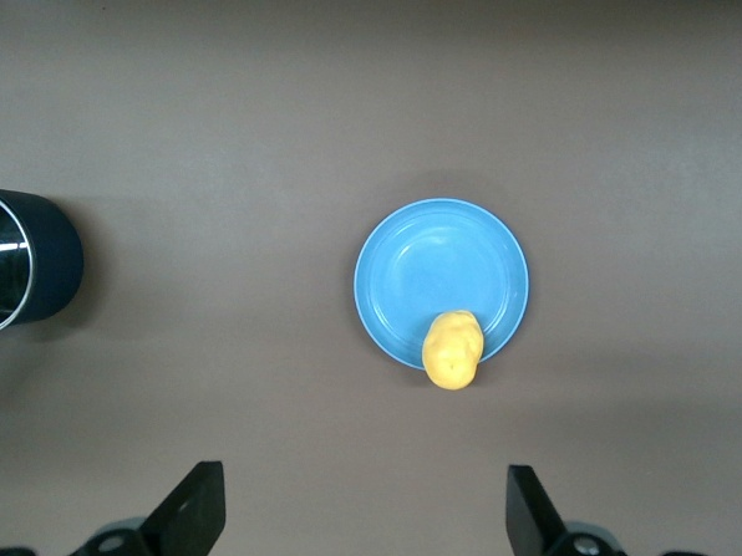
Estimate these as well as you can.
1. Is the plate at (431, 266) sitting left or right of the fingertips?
My answer: right.
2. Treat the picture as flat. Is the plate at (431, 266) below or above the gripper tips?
In the picture, the plate at (431, 266) is above the gripper tips.
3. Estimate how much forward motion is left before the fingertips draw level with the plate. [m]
About 0.416 m.
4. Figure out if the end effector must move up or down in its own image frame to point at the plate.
Direction: up.
